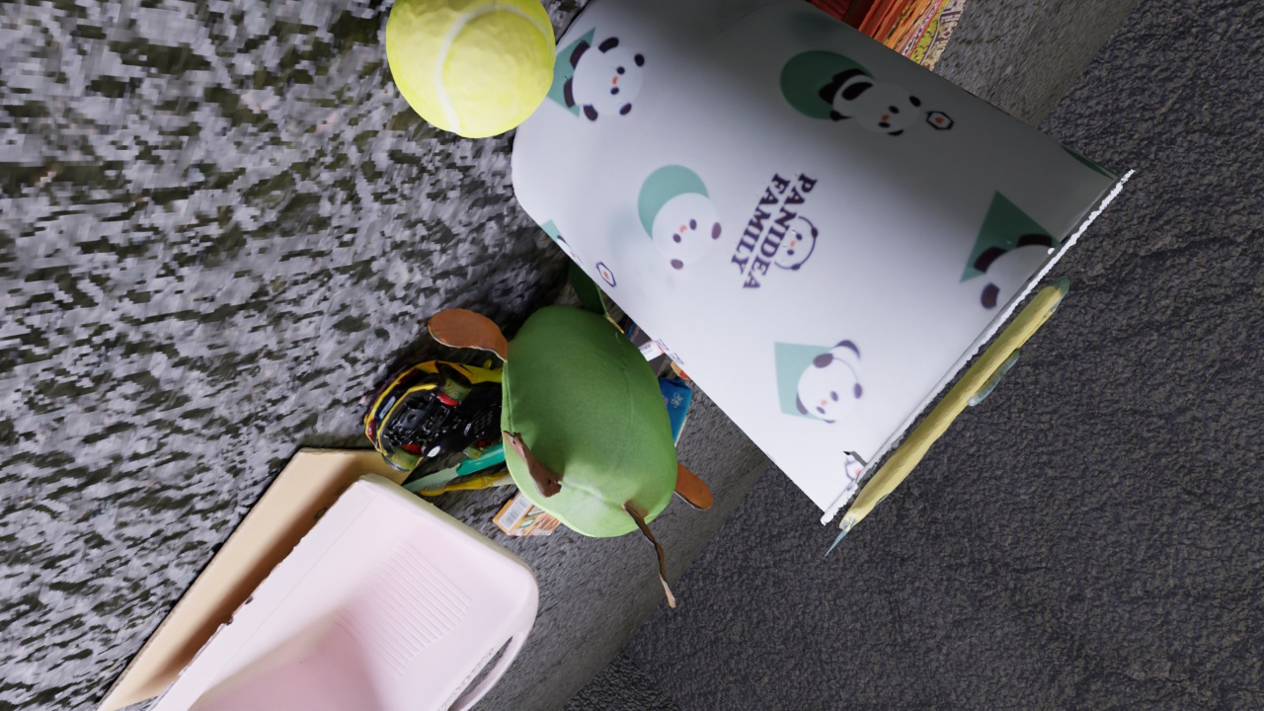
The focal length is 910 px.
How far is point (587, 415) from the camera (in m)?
0.524
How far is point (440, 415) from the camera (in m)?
0.585
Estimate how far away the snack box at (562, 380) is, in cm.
74.0
